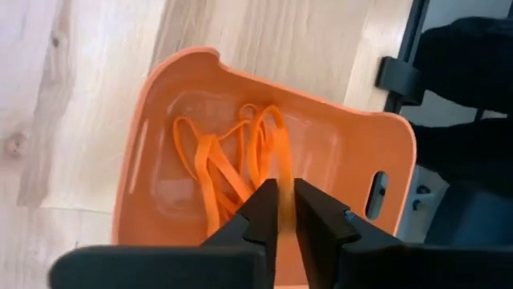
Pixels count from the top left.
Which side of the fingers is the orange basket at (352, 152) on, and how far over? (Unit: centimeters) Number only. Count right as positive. 5.8
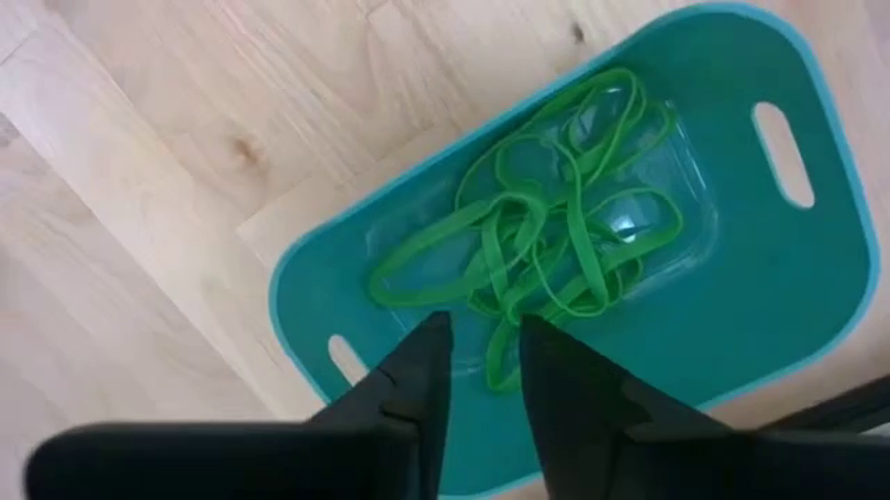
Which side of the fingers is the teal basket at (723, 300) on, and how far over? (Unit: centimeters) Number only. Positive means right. 8.5
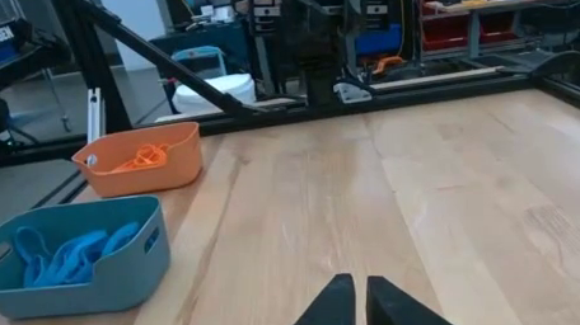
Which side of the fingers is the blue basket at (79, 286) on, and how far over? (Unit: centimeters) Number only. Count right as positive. -19.4
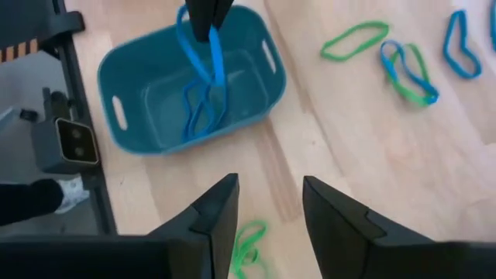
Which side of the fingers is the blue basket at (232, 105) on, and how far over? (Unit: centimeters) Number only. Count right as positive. -2.7
